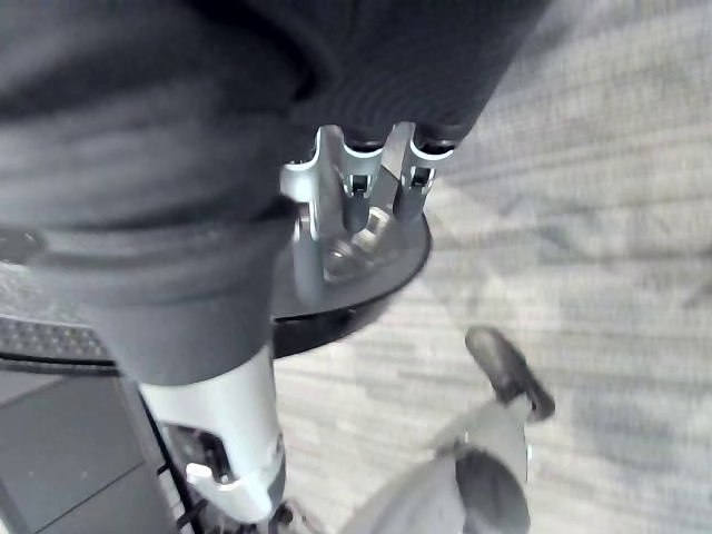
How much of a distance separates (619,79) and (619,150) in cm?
8.5

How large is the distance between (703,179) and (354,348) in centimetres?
62.7

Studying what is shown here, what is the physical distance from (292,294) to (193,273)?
8.8 cm

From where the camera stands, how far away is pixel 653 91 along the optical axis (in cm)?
39.4

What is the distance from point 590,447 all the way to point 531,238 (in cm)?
35.9

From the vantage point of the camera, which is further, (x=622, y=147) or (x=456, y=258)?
(x=456, y=258)

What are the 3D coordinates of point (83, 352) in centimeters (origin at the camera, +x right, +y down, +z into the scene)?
(-11.9, 3.2, 15.2)

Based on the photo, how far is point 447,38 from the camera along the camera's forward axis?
0.147 feet

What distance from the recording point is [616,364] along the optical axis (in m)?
0.494

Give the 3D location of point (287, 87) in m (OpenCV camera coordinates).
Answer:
(-0.007, -0.024, 0.041)

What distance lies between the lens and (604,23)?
1.322ft

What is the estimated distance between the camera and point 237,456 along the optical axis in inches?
2.61

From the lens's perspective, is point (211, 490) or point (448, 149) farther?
point (448, 149)

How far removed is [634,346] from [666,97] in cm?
32.5

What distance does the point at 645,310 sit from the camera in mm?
457

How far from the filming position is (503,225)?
52.6 centimetres

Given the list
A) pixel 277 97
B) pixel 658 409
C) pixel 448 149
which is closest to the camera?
pixel 277 97

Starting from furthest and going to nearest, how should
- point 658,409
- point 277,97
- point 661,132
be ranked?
point 658,409 → point 661,132 → point 277,97

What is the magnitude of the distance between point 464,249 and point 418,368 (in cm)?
26.4

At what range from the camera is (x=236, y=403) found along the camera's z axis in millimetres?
62

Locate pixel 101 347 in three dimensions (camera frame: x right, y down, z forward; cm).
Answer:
(-10.8, 2.9, 15.0)

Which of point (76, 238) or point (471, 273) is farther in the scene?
point (471, 273)

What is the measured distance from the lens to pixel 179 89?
1.27 inches
